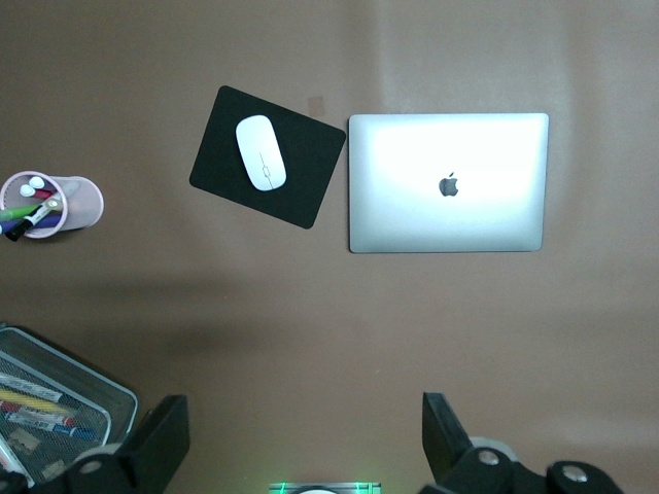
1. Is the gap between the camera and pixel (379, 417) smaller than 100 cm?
Yes.
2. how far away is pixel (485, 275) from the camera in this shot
64.1 cm.
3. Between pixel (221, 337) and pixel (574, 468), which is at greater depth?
Pixel (221, 337).
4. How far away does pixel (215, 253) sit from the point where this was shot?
64.2 cm.
